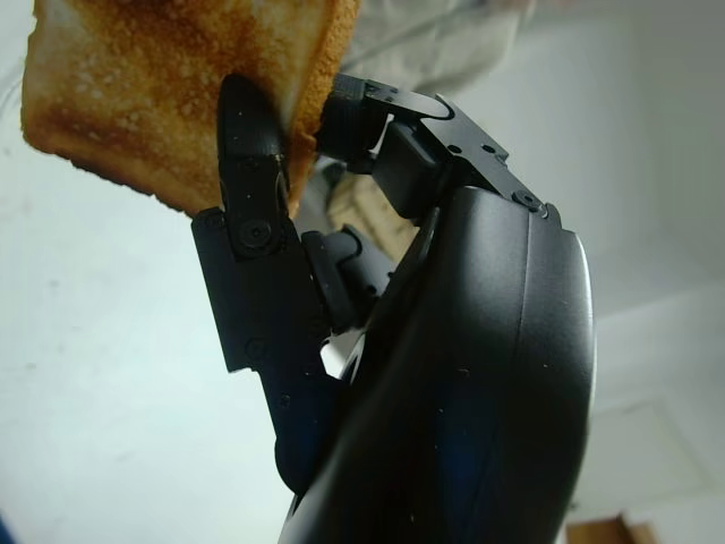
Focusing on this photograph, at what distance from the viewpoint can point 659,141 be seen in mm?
2410

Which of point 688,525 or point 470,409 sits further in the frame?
point 688,525

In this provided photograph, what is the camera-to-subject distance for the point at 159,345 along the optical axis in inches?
13.14

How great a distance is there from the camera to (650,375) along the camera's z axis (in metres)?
2.524

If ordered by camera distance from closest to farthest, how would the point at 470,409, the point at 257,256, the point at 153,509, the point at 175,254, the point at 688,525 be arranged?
the point at 470,409, the point at 257,256, the point at 153,509, the point at 175,254, the point at 688,525

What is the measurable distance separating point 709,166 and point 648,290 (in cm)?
98.8

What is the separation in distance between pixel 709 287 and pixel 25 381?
3732 millimetres

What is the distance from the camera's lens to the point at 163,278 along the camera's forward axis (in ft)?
1.204

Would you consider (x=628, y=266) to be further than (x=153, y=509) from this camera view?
Yes

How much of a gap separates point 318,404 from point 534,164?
3054 millimetres

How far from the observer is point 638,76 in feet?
7.563

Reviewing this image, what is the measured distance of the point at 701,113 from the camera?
222.7 centimetres

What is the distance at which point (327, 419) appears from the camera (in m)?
0.068

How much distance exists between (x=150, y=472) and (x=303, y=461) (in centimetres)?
29.6

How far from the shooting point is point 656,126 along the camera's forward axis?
2385 millimetres

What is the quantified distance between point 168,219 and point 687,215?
345.6 cm

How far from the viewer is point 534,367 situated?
5.9cm

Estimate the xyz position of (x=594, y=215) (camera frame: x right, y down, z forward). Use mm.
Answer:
(1918, -416, 2704)

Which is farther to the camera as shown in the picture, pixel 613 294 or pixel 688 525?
pixel 613 294

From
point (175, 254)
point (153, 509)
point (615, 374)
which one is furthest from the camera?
point (615, 374)

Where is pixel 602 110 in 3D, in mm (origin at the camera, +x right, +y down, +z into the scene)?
(1791, -1133, 2430)

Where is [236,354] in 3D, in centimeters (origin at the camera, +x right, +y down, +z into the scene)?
(-2.4, 1.8, 7.1)

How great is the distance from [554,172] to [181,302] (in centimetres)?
296.1
